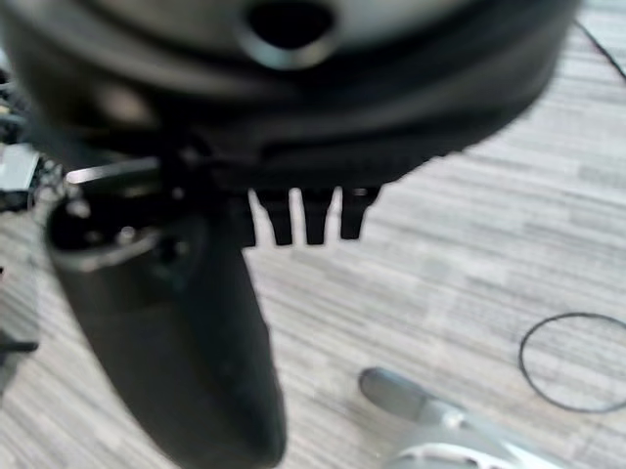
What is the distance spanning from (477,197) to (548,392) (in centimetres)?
38.1

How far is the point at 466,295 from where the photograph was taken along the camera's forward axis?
22.49 inches

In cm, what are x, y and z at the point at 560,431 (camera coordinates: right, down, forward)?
(42.0, 30.8, 47.5)

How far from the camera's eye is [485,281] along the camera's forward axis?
569 mm

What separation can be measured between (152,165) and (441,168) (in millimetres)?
703

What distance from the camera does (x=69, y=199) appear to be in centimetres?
6.1

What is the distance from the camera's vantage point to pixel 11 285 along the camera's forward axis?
936mm

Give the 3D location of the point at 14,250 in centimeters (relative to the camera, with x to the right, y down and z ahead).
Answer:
(-98.3, 1.1, 95.9)

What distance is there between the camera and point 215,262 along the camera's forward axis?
0.069 m

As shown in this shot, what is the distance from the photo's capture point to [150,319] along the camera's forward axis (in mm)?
61

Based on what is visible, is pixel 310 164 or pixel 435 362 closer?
pixel 310 164

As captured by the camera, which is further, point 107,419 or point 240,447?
point 107,419

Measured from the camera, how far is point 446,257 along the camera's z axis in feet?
1.974

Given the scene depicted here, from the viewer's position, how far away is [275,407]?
0.318ft

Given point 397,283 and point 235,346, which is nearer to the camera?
point 235,346

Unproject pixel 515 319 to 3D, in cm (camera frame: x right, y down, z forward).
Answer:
(38.3, 13.6, 53.8)

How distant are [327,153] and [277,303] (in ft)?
2.069

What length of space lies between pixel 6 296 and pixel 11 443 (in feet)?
1.441

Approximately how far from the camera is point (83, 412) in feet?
2.409

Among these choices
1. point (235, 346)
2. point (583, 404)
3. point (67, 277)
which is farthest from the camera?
point (583, 404)

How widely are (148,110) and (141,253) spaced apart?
26 mm

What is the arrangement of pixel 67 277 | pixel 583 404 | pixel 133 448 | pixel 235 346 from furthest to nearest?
pixel 133 448
pixel 583 404
pixel 235 346
pixel 67 277

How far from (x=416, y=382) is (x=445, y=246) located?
0.276 m
